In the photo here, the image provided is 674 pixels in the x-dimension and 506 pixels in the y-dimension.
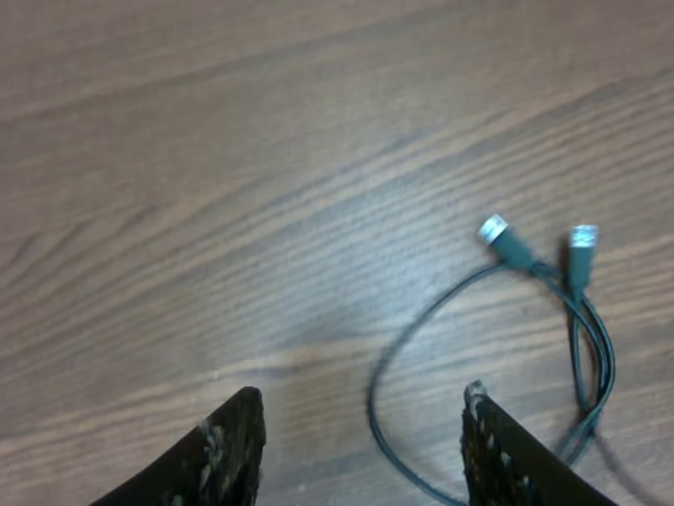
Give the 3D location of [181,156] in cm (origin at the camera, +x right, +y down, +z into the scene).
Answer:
(-10.8, -6.8, 32.9)

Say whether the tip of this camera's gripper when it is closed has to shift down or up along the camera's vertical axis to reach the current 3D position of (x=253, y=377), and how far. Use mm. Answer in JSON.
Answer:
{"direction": "down", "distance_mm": 46}

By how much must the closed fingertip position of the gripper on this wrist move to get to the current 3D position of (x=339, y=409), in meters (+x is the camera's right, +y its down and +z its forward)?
(-0.004, 0.066, 0.196)

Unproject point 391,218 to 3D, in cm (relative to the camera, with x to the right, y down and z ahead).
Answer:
(3.8, -2.4, 31.2)

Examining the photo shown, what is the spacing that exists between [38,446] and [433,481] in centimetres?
24.8

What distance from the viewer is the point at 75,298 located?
1.031 feet

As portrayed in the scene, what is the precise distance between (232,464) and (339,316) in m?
0.23

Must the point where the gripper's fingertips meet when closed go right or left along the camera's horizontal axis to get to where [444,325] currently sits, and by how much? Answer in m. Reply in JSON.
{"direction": "right", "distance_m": 0.065}

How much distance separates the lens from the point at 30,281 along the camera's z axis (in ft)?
1.04

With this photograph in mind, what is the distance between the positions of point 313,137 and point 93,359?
208mm

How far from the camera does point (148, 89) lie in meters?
0.34

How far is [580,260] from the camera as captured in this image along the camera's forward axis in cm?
28.4

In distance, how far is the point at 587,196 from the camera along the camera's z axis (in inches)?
12.10

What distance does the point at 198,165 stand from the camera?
1.075ft

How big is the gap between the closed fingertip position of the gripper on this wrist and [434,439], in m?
0.21

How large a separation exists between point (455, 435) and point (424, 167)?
0.18 meters

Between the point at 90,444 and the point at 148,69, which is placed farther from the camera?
the point at 148,69

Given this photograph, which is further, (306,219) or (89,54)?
(89,54)

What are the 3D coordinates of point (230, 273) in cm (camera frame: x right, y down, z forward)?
(-7.0, 1.4, 31.1)

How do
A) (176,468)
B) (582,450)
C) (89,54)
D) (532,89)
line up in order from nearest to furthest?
(176,468)
(582,450)
(532,89)
(89,54)

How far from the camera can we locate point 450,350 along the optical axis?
0.963 ft

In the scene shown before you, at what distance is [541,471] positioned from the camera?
0.199 ft

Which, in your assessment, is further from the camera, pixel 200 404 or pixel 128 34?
pixel 128 34

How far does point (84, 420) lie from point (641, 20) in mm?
486

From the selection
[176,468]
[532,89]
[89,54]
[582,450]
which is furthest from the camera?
[89,54]

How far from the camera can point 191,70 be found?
34.2 centimetres

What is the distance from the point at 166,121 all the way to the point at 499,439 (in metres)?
0.33
